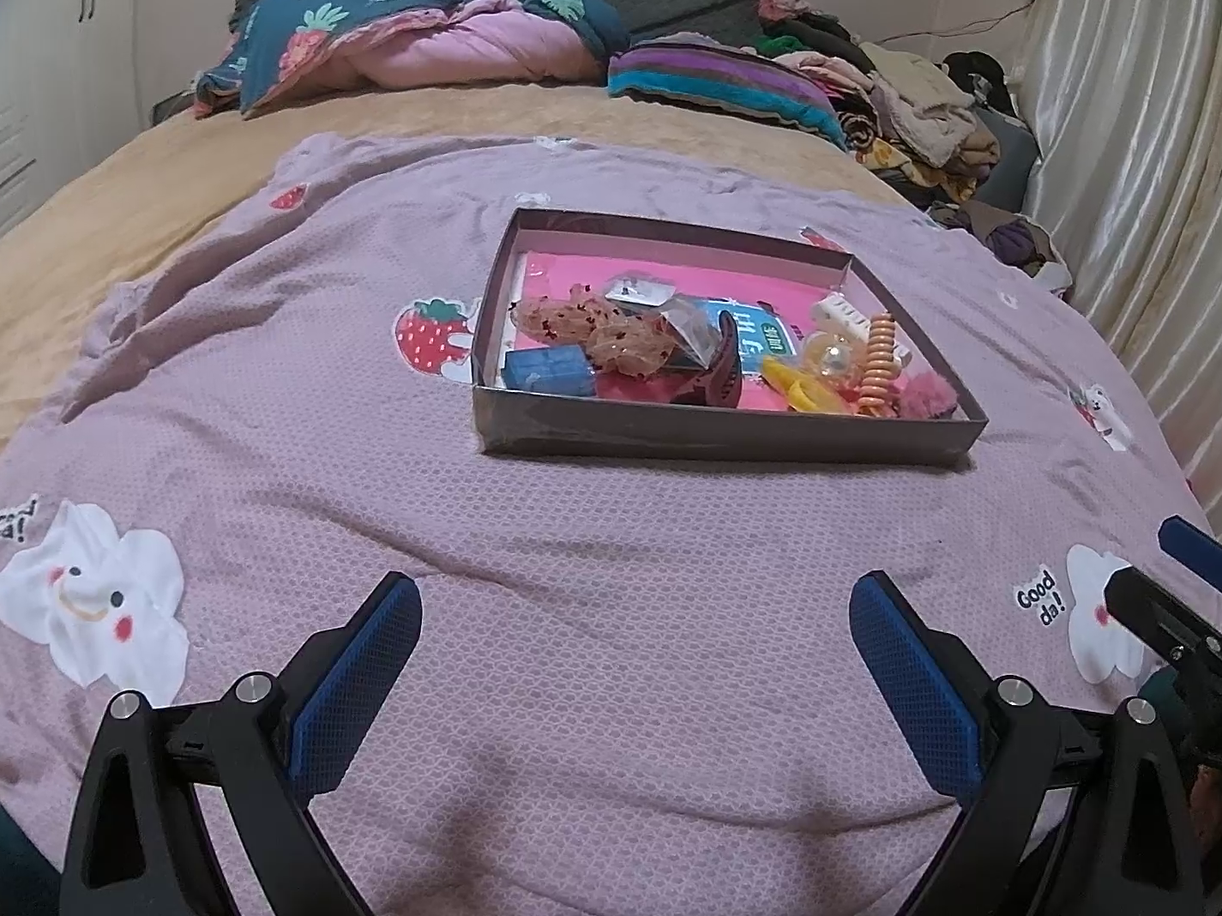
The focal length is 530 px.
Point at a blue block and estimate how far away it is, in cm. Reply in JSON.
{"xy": [558, 370], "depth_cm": 26.2}
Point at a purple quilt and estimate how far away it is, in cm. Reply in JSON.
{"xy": [635, 753], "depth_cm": 16.1}
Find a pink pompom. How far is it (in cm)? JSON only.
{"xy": [925, 397], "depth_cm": 30.2}
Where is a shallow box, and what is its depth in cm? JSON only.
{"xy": [539, 243], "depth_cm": 40.0}
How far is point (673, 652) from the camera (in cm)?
19.3
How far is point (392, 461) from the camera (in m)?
0.232
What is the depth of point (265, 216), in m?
0.352
